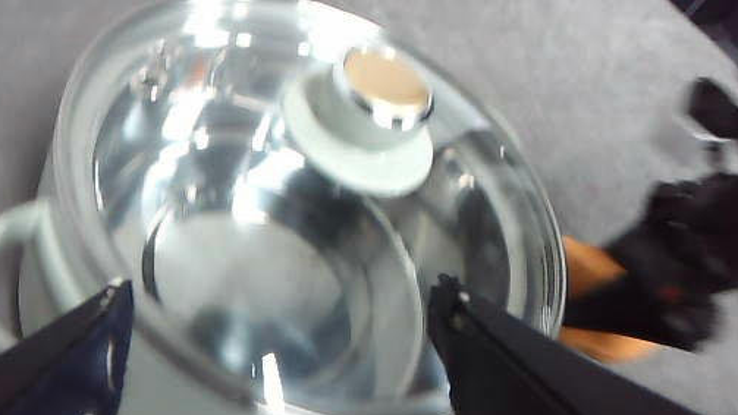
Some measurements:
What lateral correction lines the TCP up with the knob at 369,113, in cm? 3.3 right
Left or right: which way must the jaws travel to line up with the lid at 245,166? left
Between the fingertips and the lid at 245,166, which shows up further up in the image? The lid at 245,166.
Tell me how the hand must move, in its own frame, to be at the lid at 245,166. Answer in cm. 2.3 left, then 7.2 down, then 26.7 forward
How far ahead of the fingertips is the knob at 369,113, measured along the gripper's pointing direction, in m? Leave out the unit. 0.135
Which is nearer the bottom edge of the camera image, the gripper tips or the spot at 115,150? The gripper tips.
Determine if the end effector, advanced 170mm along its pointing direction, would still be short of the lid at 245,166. Yes.
